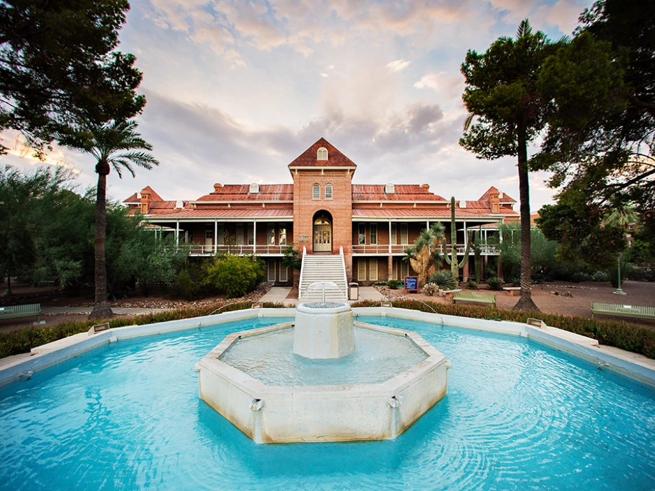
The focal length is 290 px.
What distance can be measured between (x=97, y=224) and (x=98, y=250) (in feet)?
3.95

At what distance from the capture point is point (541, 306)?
1511cm

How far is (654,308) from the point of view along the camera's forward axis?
34.3 feet

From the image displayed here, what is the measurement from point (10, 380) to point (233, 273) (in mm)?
11302

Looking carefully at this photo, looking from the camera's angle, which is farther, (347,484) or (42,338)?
(42,338)

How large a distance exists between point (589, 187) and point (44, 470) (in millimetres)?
16625

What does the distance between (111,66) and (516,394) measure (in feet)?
51.9

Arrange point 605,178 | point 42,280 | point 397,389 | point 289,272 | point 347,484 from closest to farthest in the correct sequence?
point 347,484, point 397,389, point 605,178, point 42,280, point 289,272

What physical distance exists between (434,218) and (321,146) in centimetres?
1119

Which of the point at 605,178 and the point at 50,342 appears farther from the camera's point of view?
the point at 605,178

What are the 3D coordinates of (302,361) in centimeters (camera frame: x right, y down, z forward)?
(-56, 261, 652)

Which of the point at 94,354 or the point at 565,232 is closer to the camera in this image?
the point at 94,354

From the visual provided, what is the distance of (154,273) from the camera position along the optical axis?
1704cm

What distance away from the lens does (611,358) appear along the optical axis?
7.38m

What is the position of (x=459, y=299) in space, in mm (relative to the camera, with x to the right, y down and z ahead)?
(6934, 2810, 15233)

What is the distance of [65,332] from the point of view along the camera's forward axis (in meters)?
9.61

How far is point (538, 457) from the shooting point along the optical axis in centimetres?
433

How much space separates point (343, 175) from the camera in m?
23.5

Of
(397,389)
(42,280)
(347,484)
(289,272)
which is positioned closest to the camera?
(347,484)

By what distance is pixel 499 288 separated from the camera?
21.1m

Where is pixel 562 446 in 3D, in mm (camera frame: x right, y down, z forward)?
(3706, 3171, 4573)

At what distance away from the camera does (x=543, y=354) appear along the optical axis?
8.88m

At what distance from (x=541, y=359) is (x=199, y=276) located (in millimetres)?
17795
